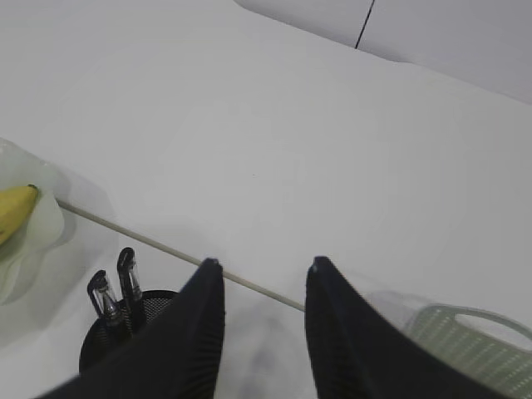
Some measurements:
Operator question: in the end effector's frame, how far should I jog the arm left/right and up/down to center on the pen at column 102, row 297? left: 0.098 m / down: 0.097 m
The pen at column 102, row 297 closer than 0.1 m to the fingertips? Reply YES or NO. NO
